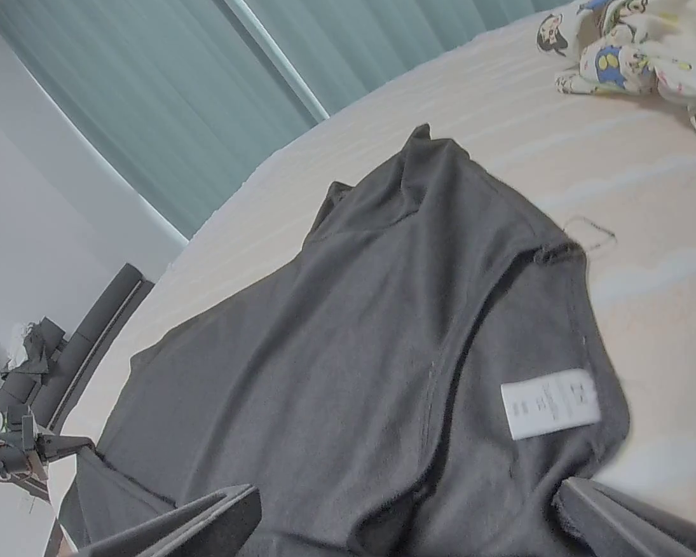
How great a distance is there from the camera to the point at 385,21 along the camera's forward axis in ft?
4.03

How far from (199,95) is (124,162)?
847mm

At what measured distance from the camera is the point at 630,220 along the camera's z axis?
12.6cm

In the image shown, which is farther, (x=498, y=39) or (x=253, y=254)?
(x=498, y=39)

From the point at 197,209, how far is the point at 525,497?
253.4cm

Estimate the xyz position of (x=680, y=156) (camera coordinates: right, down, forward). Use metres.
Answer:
(0.186, -0.080, 0.128)

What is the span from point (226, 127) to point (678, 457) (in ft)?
6.92

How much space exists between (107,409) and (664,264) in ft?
2.36

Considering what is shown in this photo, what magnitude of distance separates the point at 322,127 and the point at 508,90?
906 mm

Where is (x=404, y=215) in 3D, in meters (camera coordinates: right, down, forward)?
(0.043, -0.049, 0.252)

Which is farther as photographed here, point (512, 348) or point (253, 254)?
point (253, 254)

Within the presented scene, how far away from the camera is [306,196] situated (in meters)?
0.52

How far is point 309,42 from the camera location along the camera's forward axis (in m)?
1.38

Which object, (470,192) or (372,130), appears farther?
(372,130)

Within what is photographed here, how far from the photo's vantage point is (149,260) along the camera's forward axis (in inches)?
91.44

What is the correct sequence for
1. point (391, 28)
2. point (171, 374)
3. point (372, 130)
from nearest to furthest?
1. point (171, 374)
2. point (372, 130)
3. point (391, 28)

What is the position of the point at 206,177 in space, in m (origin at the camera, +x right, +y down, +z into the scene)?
(-0.914, -0.655, 2.069)

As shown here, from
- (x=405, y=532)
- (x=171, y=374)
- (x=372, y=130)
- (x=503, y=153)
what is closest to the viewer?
(x=405, y=532)

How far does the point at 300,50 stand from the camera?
1411mm

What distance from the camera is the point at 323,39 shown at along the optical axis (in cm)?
135.2

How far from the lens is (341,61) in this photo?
140.4cm

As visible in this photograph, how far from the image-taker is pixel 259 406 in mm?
197

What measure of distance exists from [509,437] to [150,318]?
0.79 m
